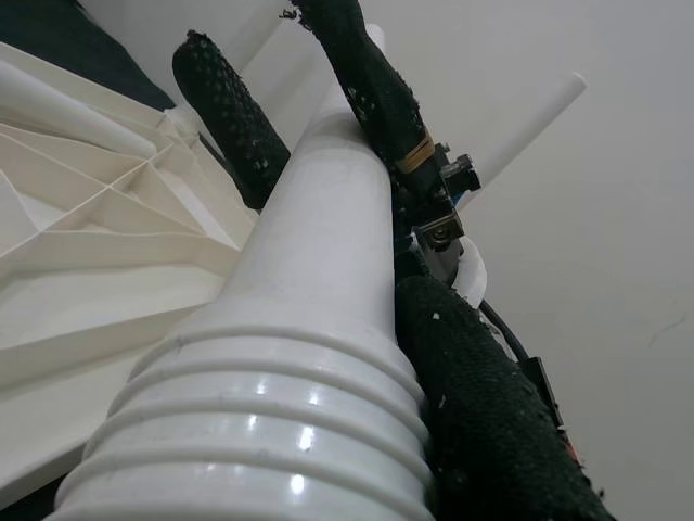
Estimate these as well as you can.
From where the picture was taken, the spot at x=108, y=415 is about 7.1 cm away.
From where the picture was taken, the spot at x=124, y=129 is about 40.9 cm away.
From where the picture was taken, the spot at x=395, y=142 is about 14.2 cm away.
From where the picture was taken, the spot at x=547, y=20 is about 60.9 cm away.
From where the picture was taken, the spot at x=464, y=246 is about 18.3 cm away.
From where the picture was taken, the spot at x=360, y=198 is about 11.6 cm away.
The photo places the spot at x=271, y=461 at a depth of 5.6 cm.
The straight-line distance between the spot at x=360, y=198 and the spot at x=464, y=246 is 8.1 cm.
